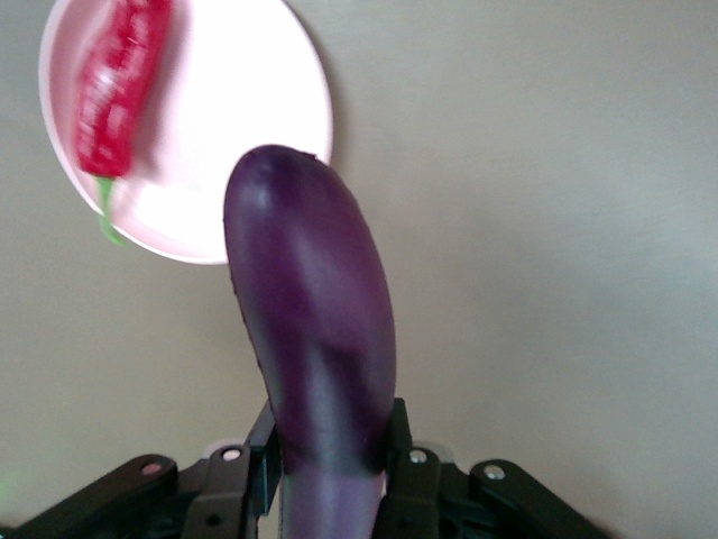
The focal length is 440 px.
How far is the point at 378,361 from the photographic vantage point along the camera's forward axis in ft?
0.41

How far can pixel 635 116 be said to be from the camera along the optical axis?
0.27m

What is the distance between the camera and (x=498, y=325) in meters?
0.34

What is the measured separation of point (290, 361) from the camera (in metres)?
0.12

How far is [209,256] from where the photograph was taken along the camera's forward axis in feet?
1.05

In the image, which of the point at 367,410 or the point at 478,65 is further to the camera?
the point at 478,65

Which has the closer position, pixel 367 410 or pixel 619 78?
pixel 367 410

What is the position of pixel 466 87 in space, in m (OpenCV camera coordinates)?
(0.067, -0.120, 0.278)

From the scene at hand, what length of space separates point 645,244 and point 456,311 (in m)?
0.14

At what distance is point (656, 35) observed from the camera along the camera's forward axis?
25.5cm

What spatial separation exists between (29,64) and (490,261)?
1.194 ft

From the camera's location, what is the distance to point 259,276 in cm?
10.8

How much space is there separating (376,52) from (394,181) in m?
0.08

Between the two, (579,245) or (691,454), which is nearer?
(579,245)

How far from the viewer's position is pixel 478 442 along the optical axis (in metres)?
0.38

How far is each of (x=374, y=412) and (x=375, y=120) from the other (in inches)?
8.63

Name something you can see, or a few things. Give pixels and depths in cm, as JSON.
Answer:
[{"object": "red chili pepper", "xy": [118, 84], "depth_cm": 27.3}, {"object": "pink plate", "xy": [252, 101], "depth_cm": 29.5}, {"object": "eggplant", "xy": [314, 337], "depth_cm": 11.3}]

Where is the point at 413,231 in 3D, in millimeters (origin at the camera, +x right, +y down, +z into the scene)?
(37, -31, 318)
